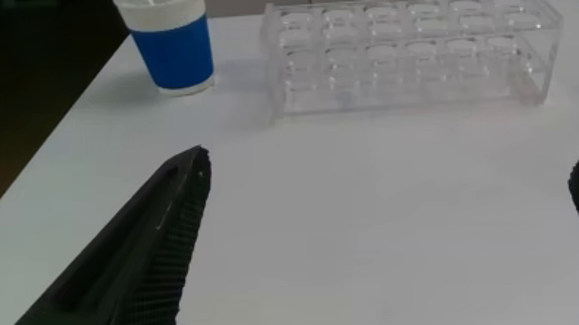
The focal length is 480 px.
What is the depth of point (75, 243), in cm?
31.9
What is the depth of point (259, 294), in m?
0.276
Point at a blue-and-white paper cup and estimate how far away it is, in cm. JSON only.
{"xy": [166, 24], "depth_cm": 40.5}
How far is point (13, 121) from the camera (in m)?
1.932
